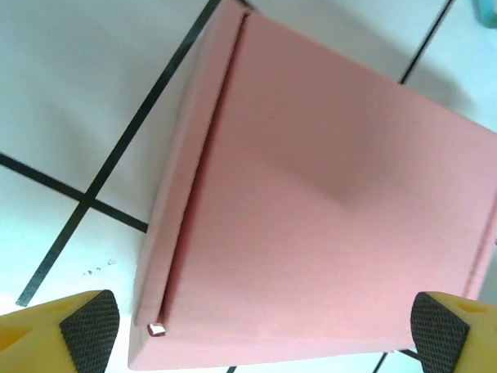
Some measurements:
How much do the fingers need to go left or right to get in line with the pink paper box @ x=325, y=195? 2.2 cm right
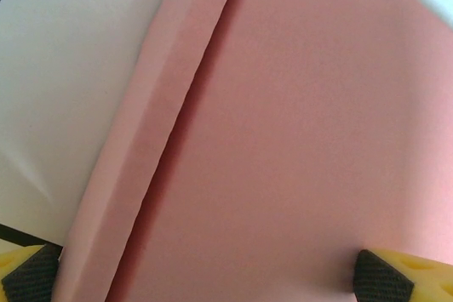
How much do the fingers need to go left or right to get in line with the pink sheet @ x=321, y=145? 3.0 cm right
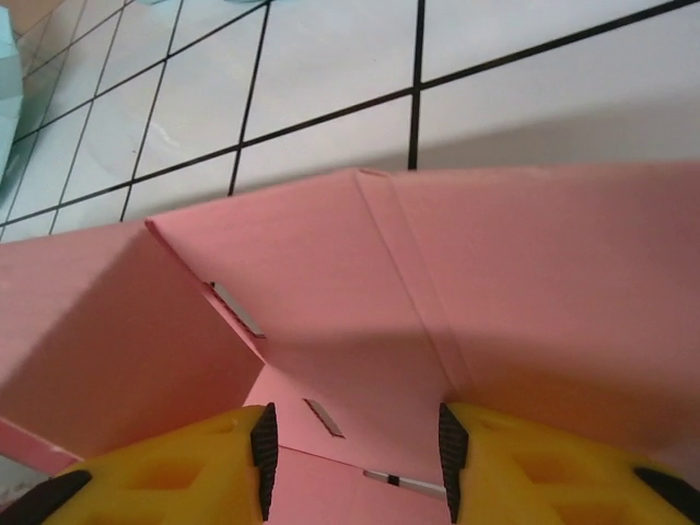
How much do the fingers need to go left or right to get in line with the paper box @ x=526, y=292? 2.4 cm right
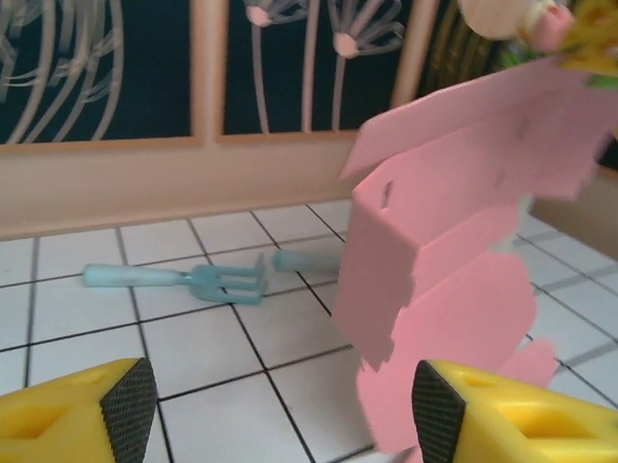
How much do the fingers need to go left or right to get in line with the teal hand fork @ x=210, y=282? 8.2 cm left
